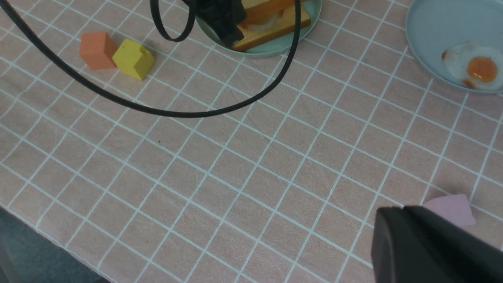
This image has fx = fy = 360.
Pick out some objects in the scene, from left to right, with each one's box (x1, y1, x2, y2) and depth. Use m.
1. orange block: [79, 32, 117, 70], 0.480 m
2. yellow block: [112, 39, 154, 80], 0.475 m
3. green plate: [196, 0, 322, 58], 0.509 m
4. bread slice: [233, 6, 311, 52], 0.502 m
5. blue plate: [406, 0, 503, 94], 0.511 m
6. pink block: [423, 194, 475, 227], 0.384 m
7. fried egg: [442, 42, 503, 92], 0.476 m

